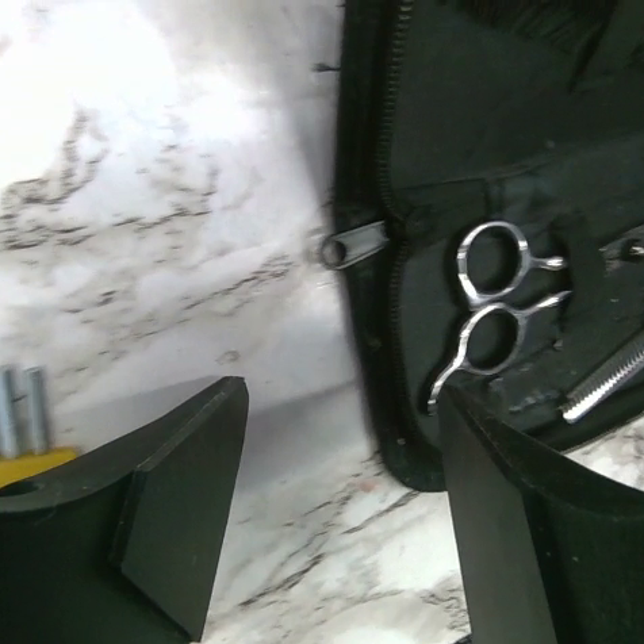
(1) Current distance from fingertips to the scissors @ [635, 244]?
(A) 56 mm
(B) 37 mm
(C) 131 mm
(D) 86 mm
Solution: C
(2) Current distance from fingertips to the case @ [568, 121]?
(A) 116 mm
(B) 42 mm
(C) 192 mm
(D) 70 mm
Solution: A
